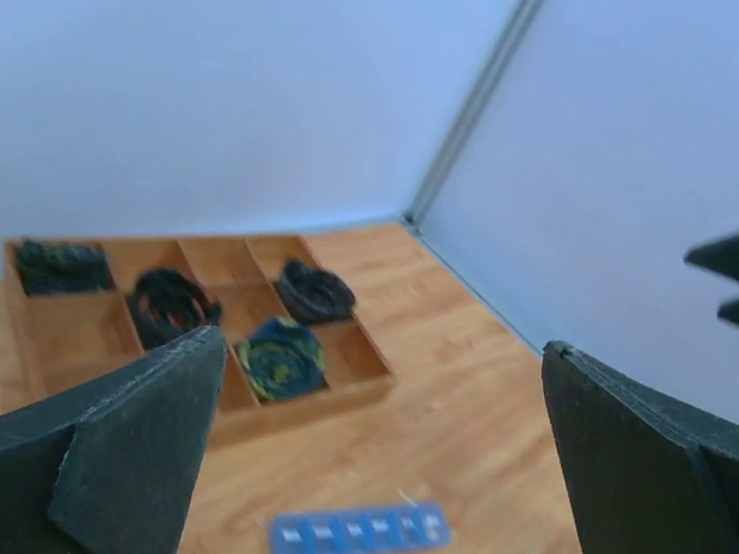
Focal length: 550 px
Question: Figure out whether the surface at (480, 230) or the surface at (582, 55) is nearer the camera.
Answer: the surface at (582, 55)

Question: Where along the depth axis is the surface at (637, 492), counting from the camera in metres? Roughly is fine.
Answer: 0.09 m

Question: How far does the surface at (480, 230) sit from the surface at (304, 431) in metres? Roughly is fine.
Answer: 0.56 m

Question: How far does the camera sit from the surface at (83, 204) in metres? Roughly is fine.
Answer: 0.61 m

